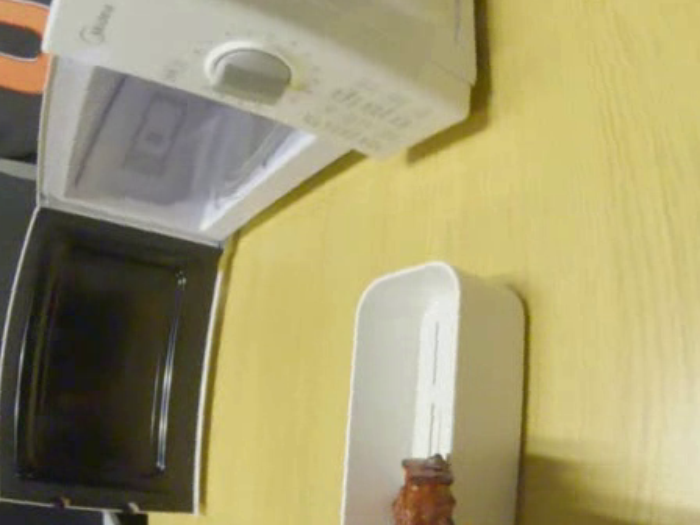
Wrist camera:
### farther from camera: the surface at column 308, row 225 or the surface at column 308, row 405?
Looks like the surface at column 308, row 225.

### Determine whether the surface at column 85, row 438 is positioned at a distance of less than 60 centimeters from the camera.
yes

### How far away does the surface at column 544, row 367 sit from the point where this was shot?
18.4 centimeters from the camera.

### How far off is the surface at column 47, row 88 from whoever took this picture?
Depth: 27.1 centimeters.

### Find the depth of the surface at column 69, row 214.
47.8 centimeters, roughly.

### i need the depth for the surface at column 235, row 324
Depth: 48.9 centimeters.

